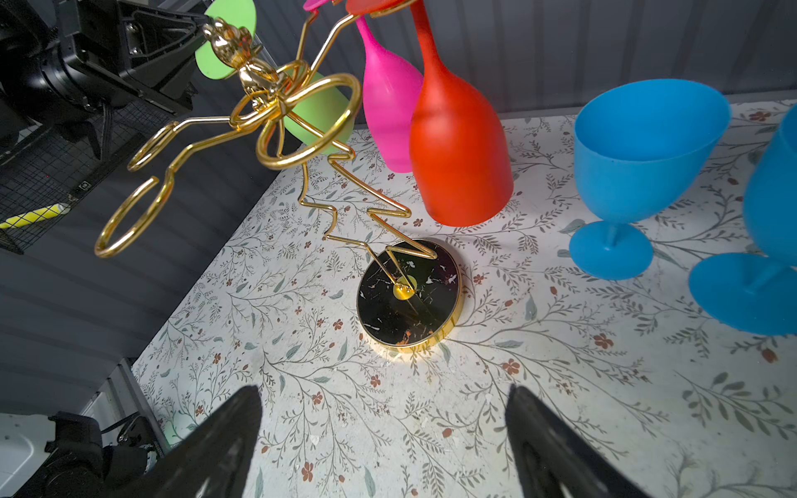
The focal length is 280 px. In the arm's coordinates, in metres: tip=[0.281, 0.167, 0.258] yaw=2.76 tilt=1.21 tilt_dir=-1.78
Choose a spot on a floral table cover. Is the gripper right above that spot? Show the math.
Floral table cover: at (673, 389)
Going straight down, the gripper lands at: (486, 460)
Offset right in the picture: about 0.166 m
Offset up in the picture: about 0.040 m
Picture right, in the arm's axes = (cos(yaw), sin(yaw)) = (cos(2.76), sin(2.76)) = (-0.928, 0.372)
Picture up, in the arm's axes = (-sin(yaw), cos(yaw)) = (-0.372, -0.928)
Move = offset right * picture right + offset up * picture up = 0.166 * (-0.928, 0.372) + 0.040 * (-0.372, -0.928) = (-0.169, 0.025) m
Target = tip + move = (0.281, 0.167) + (-0.169, 0.025) = (0.112, 0.192) m
Distance to move = sqrt((-0.169)^2 + 0.025^2) = 0.171 m
Lined up (within 0.02 m)? 0.171 >= 0.02, so no
